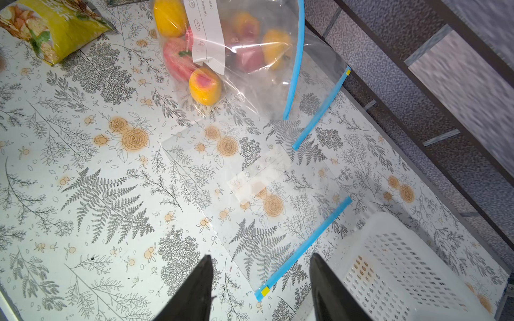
[request] Check which is nearer my gripper tips — the blue zipper strip near (261, 292) or the peach near (204, 80).
[reply] blue zipper strip
